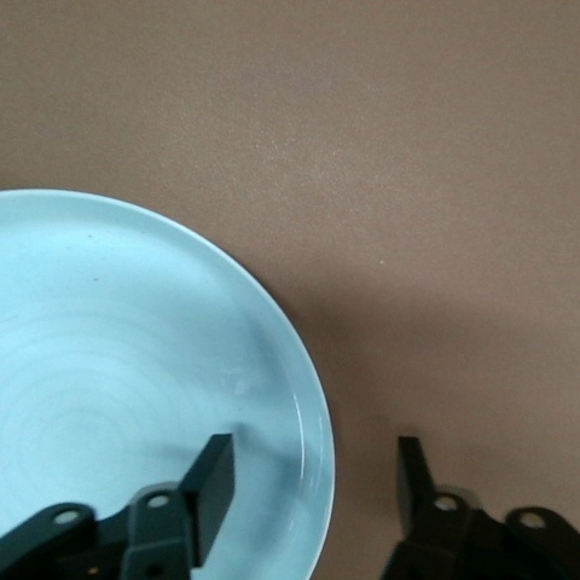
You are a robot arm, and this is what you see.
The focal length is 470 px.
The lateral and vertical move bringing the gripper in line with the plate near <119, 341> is 3 inches left and 2 inches up.
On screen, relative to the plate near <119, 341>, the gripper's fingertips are lower.
